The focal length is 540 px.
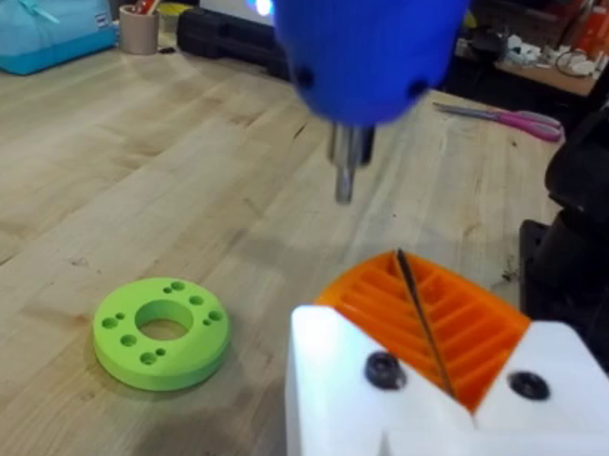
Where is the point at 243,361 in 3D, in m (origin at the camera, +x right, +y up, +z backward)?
(-0.041, -0.090, -0.359)

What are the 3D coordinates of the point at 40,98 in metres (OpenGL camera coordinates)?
(-0.307, 0.151, -0.611)

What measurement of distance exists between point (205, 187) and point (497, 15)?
1.139 m

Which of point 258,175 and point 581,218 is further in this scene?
point 258,175

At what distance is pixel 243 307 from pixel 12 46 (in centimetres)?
48.2

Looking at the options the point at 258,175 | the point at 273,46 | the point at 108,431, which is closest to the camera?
the point at 108,431

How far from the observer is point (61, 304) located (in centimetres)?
36.3

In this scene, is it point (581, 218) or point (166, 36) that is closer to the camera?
point (581, 218)

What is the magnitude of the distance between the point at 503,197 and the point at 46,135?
0.512 metres

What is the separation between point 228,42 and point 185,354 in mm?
613

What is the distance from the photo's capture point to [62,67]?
2.292ft

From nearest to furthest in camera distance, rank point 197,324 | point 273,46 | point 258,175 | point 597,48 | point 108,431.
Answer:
1. point 108,431
2. point 197,324
3. point 258,175
4. point 273,46
5. point 597,48

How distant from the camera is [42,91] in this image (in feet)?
2.057

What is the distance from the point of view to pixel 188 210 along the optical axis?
0.489 metres

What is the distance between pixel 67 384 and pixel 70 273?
103 millimetres

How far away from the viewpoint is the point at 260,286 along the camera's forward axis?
1.396 ft

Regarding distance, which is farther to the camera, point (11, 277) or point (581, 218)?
point (581, 218)

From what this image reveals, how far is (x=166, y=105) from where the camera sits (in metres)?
0.666

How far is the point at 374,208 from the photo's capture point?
56.4 centimetres

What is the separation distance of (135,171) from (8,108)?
18.1 centimetres

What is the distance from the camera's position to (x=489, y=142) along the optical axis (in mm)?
781

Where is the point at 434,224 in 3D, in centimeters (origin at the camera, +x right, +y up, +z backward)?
(13.2, 0.4, -56.2)

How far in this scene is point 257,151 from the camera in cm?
61.3
